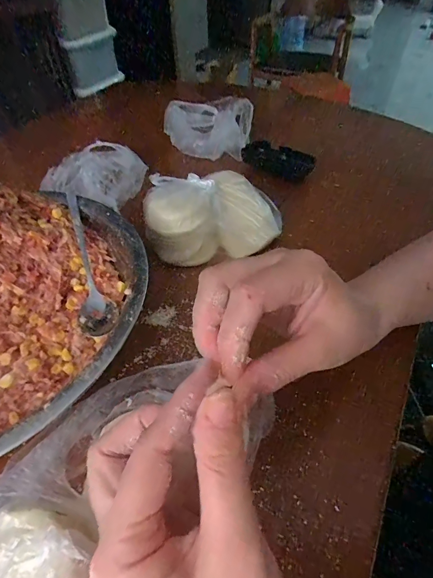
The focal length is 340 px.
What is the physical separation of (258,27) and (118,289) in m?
0.341

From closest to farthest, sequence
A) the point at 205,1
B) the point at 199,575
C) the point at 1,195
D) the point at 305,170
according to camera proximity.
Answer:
the point at 199,575, the point at 1,195, the point at 205,1, the point at 305,170

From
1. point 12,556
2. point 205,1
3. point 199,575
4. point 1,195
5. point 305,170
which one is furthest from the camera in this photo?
point 305,170

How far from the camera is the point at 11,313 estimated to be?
0.936ft

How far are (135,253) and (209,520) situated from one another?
0.701 ft

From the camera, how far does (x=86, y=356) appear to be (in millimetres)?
278

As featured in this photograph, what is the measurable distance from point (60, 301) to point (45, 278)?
0.97 inches

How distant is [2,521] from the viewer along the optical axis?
158 millimetres

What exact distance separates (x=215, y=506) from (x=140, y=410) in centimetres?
6.4

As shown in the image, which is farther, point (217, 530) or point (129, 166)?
point (129, 166)

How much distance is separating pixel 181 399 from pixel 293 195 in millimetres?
476

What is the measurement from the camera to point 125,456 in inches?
6.65

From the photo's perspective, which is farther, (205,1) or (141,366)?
(205,1)

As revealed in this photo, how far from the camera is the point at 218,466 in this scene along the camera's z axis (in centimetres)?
13.1

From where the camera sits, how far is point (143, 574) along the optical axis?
0.126m

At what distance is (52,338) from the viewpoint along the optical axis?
0.922ft

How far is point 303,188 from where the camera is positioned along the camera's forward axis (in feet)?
1.815

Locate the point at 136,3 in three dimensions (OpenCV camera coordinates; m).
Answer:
(-0.114, -0.407, 0.490)

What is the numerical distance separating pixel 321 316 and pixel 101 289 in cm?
19.9

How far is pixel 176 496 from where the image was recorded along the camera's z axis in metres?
0.144

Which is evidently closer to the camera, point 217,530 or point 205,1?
point 217,530

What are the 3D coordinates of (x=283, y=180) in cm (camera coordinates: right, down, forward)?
(10.8, -17.5, 55.3)

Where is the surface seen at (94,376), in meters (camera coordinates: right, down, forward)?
(-0.078, 0.055, 0.218)
